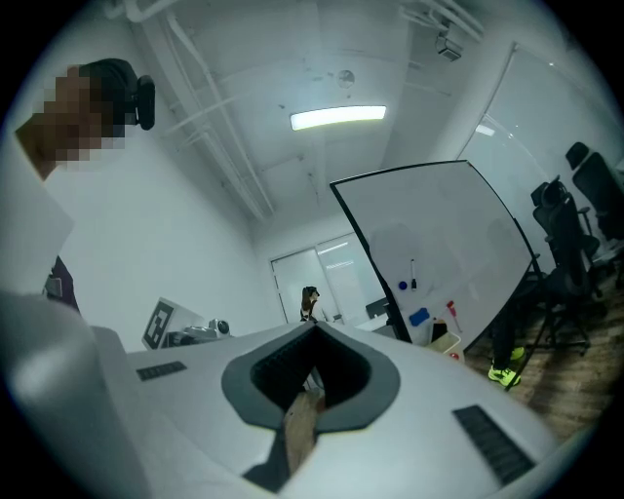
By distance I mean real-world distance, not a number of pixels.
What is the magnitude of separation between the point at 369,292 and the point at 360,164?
2736 mm

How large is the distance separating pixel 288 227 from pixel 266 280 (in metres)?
1.167

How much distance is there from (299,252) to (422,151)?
3.159m

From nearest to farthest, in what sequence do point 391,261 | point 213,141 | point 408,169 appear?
point 391,261 < point 408,169 < point 213,141

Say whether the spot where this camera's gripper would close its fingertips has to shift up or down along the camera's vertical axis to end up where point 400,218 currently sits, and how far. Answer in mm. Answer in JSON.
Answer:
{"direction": "up", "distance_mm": 185}

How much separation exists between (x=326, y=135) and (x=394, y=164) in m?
1.764

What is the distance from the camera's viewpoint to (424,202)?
0.598 meters

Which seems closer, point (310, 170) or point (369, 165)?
point (310, 170)

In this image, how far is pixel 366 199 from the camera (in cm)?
62.4

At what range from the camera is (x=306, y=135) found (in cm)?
207.6

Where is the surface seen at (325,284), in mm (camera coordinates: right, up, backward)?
(206, -626, -2611)

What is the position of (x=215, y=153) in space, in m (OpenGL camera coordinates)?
(-1.278, 1.258, -1.516)

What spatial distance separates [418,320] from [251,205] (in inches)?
116.13

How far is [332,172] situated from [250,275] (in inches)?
104.58

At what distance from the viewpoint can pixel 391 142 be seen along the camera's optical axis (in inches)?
103.11

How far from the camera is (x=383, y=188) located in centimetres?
64.3

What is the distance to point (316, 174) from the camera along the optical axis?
9.188 feet

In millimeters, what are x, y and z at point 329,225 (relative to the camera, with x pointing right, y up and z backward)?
(313, 488, -2970)

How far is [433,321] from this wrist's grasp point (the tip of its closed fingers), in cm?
55.8

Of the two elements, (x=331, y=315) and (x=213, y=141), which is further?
(x=331, y=315)

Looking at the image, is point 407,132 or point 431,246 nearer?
point 431,246

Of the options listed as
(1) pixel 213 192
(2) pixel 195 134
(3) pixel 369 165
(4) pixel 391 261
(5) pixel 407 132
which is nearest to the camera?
(4) pixel 391 261

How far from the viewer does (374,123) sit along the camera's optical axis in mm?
2132

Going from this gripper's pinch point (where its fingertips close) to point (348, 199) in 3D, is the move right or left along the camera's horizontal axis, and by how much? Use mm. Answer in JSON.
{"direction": "right", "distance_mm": 163}

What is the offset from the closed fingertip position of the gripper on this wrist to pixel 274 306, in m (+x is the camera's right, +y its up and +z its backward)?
(-0.697, -0.971, -2.390)

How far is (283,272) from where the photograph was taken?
2.759 meters

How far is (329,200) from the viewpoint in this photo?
3206 millimetres
